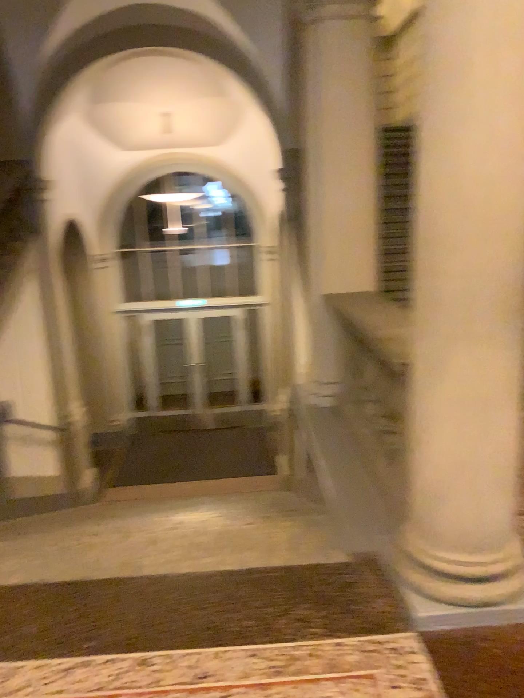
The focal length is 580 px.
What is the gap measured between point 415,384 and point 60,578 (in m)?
1.67

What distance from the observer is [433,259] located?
6.31ft

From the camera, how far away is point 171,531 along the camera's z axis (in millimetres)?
2803

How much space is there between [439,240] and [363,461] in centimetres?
155

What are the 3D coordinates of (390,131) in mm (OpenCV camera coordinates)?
(447, -727, 1999)

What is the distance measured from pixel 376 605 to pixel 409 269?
1.26m

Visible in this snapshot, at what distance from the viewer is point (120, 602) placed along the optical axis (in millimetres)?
2275

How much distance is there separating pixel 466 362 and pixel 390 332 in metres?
0.45

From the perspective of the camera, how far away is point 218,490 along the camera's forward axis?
4.56 m

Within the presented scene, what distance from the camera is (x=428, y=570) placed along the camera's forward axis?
7.10 ft

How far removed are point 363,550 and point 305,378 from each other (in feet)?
7.29

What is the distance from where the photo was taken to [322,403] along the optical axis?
4.32 metres

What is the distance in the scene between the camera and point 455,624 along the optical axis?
81.1 inches

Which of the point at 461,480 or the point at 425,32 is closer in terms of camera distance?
the point at 425,32

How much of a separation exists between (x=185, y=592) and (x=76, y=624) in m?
0.42

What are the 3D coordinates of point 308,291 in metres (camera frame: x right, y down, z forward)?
(0.36, -0.38, 4.44)

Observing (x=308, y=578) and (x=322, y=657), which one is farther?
(x=308, y=578)

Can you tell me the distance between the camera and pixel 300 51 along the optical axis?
404 cm

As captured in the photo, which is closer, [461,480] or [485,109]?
[485,109]

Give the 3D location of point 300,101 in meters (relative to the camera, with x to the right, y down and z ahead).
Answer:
(0.28, -1.71, 4.12)

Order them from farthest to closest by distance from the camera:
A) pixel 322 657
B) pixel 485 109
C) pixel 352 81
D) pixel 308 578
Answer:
pixel 352 81 → pixel 308 578 → pixel 322 657 → pixel 485 109

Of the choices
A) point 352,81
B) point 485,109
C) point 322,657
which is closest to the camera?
point 485,109

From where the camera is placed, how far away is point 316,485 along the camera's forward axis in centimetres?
347
